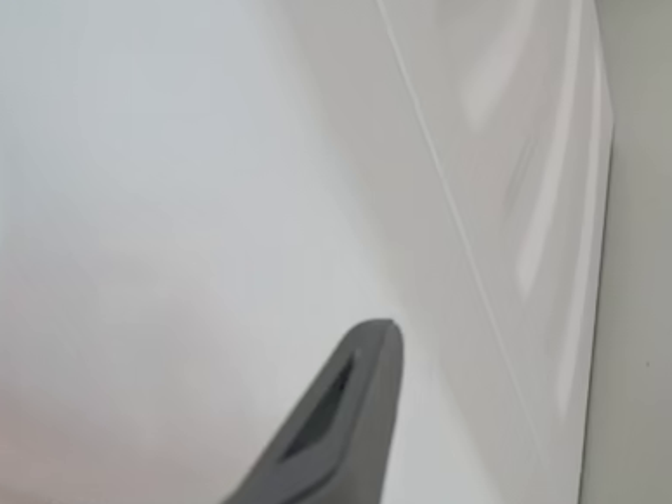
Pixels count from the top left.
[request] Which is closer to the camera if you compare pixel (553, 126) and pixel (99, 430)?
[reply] Pixel (99, 430).
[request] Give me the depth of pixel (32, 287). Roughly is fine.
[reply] 12in.
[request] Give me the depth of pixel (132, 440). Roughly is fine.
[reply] 14in.
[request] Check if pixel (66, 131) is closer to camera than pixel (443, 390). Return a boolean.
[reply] True
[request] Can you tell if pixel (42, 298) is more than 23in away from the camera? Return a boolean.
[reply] False
